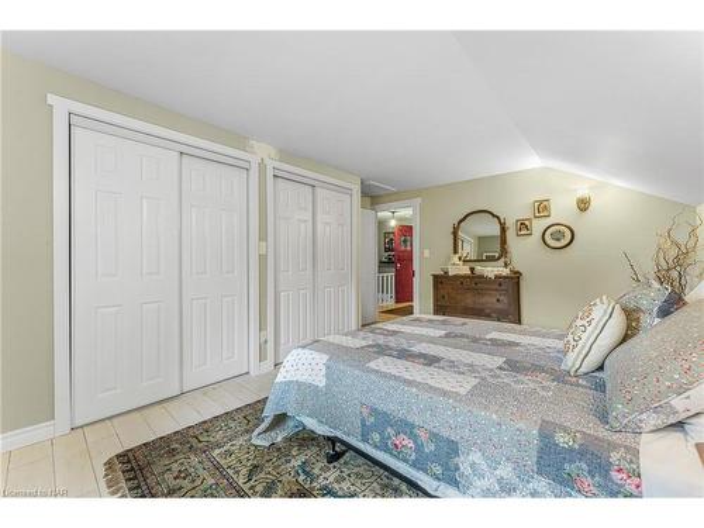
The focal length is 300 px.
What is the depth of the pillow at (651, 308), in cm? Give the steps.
Edges: (624, 339), (684, 301)
Actual span ≈ 31.4 cm
Span in pixels = √((684 − 624)² + (339 − 301)²) = 71 px
Depth = focal length × actual span ÷ span in pixels = 300 × 31.4 ÷ 71 = 132.7 cm
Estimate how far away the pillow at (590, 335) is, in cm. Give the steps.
Edges: (619, 304), (563, 370)
Actual span ≈ 36.1 cm
Span in pixels = √((619 − 563)² + (370 − 304)²) = 87 px
Depth = focal length × actual span ÷ span in pixels = 300 × 36.1 ÷ 87 = 124.5 cm
